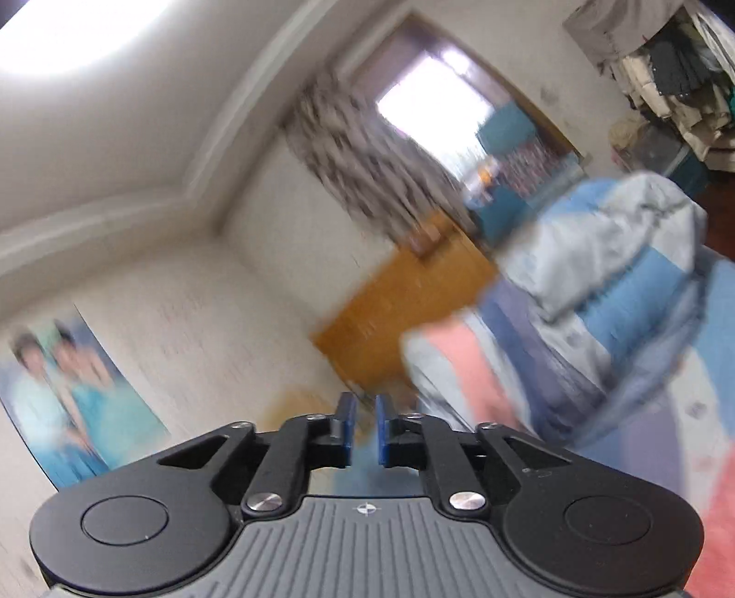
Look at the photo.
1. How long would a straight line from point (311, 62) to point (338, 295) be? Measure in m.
They're about 1.998 meters apart.
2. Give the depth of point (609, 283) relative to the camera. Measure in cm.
Maybe 70.9 centimeters.
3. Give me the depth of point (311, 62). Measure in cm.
Point (311, 62) sits about 226.1 centimeters away.
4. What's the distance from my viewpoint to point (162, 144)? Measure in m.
Close to 1.810 meters.
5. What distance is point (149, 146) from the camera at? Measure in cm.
Roughly 171.8 centimeters from the viewpoint.
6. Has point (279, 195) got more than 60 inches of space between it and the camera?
Yes
